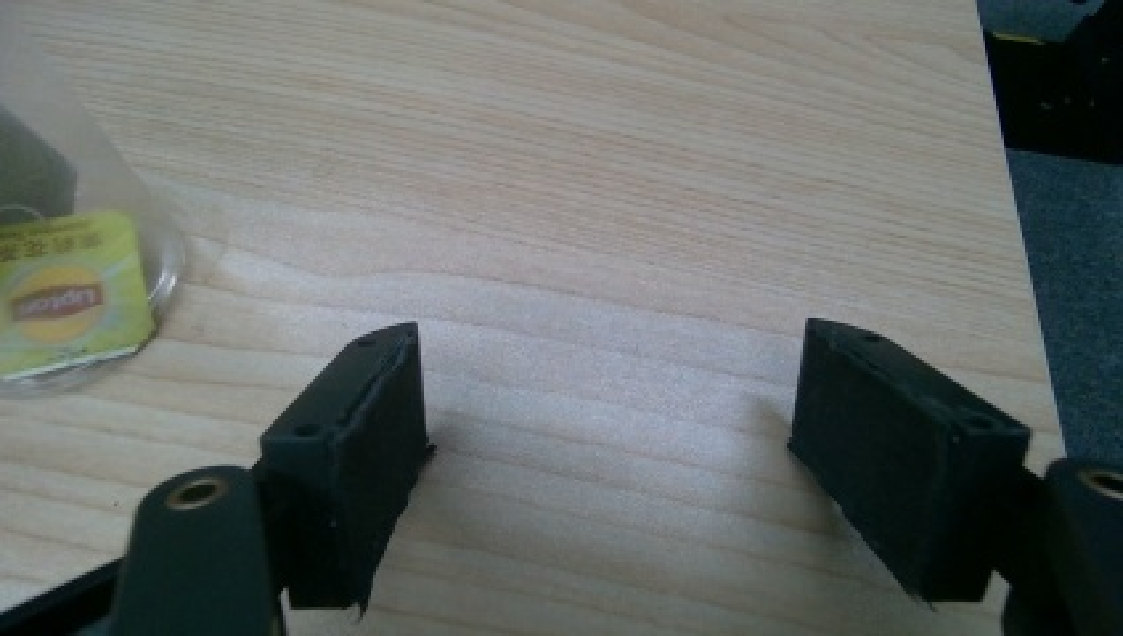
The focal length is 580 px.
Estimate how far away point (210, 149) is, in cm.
14.3
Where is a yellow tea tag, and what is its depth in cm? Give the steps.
Location: (75, 314)
Endpoints: (57, 218), (79, 365)
Size in pixels = sqrt((79 - 57)^2 + (365 - 218)^2) = 149 px
Physical size ≈ 2.9 cm
Depth = focal length * physical size / size in pixels = 580 * 2.9 / 149 = 11.3 cm
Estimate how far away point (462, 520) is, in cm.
9.9
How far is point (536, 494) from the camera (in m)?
0.10
